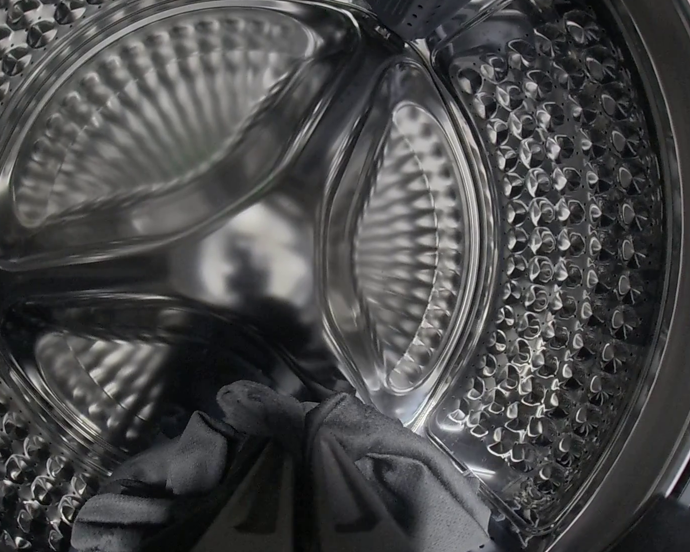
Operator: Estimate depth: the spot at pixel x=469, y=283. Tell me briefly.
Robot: The distance between the lens and the spot at pixel x=469, y=283 is 282 millimeters.
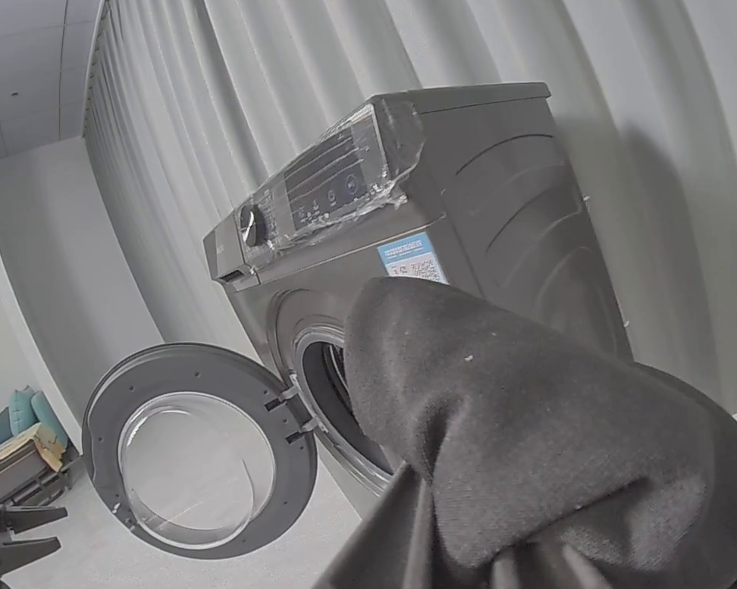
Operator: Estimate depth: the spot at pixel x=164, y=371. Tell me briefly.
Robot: The distance between the lens and the spot at pixel x=164, y=371 is 702 millimeters.
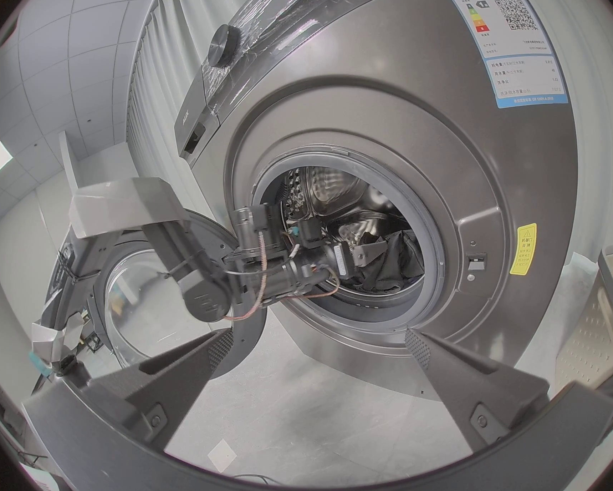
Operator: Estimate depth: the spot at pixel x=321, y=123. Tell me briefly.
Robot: The distance between the lens and the spot at pixel x=321, y=123 is 167 millimeters.
